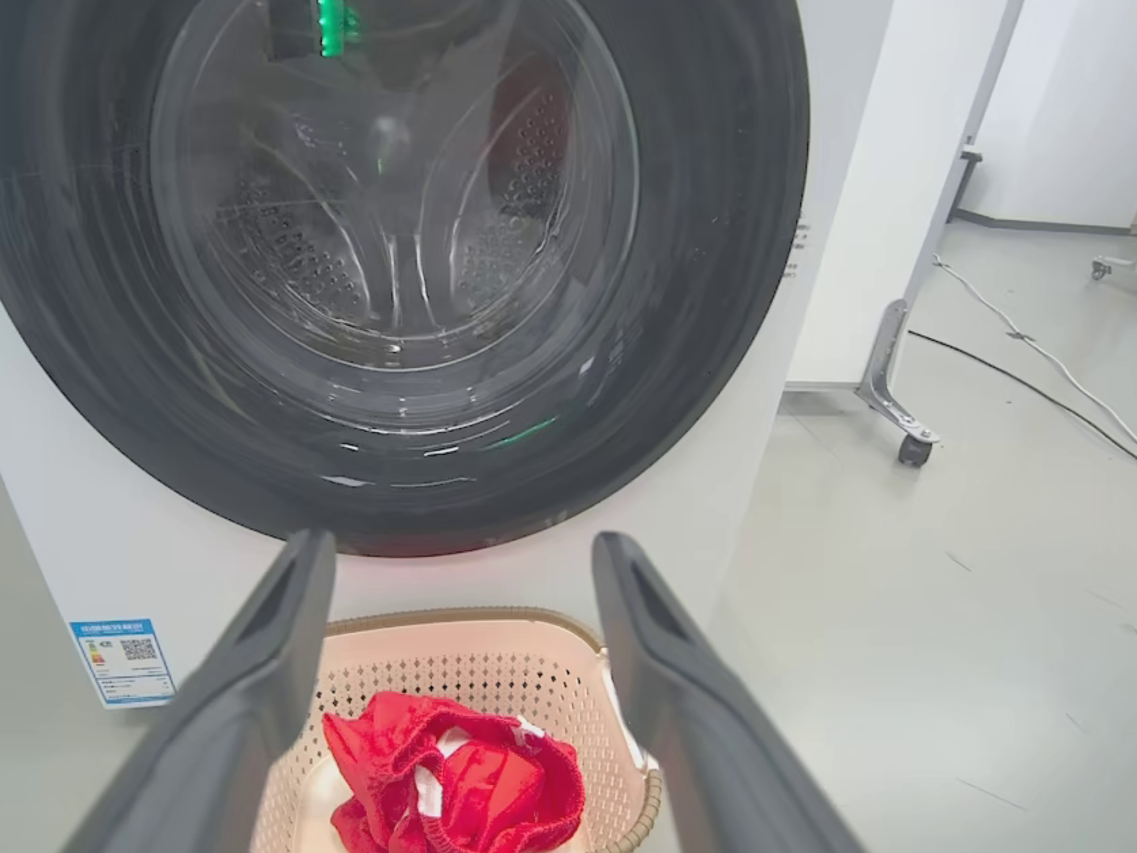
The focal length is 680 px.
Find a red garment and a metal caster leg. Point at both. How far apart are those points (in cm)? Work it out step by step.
Red garment: pixel (467, 787), depth ≈ 42.2 cm
Metal caster leg: pixel (920, 440), depth ≈ 104.2 cm
Gap across the image ≈ 73.1 cm
Depth gap = 104.2 − 42.2 = 62.0 cm
Total distance = √(gap across the image² + depth gap²) = √(73.1² + 62.0²) = 95.9 cm
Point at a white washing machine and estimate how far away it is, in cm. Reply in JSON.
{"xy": [352, 212], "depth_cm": 44.3}
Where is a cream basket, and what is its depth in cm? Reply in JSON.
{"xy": [515, 660], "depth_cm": 55.8}
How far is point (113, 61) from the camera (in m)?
0.340
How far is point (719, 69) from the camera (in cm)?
35.8
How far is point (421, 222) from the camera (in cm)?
45.0
